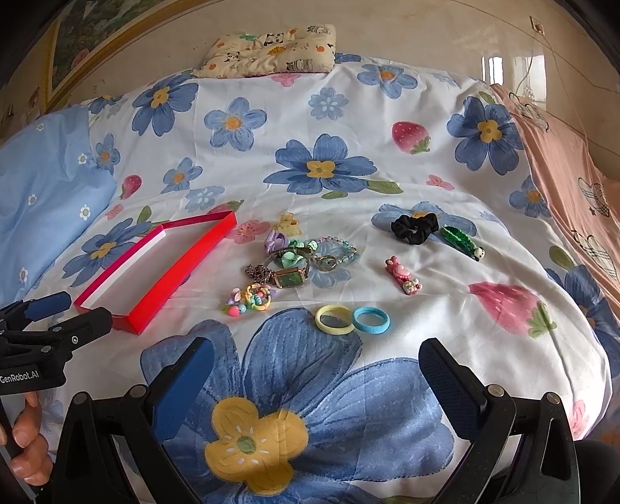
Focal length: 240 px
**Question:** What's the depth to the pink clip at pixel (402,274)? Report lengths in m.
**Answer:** 0.265

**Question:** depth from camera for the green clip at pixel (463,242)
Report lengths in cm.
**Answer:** 30.4

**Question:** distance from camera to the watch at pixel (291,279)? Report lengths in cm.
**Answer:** 28.3

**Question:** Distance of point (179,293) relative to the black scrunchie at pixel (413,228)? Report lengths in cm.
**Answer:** 34.3

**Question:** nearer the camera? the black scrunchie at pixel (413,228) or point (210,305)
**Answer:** point (210,305)

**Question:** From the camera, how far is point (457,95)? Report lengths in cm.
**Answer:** 55.5

